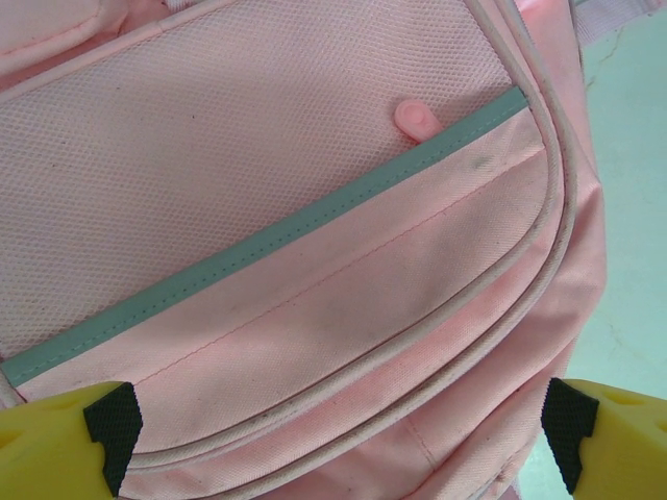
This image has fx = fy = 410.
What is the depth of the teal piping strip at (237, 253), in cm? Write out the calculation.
Physical size ≈ 21.2 cm
Endpoints: (7, 377), (525, 99)
Apparent size = √((525 - 7)² + (377 - 99)²) = 588 px
Distance = focal length · physical size / apparent size = 410 · 21.2 / 588 = 14.8 cm
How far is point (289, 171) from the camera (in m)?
0.15
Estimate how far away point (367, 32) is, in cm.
16.6
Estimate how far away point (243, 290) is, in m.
0.14
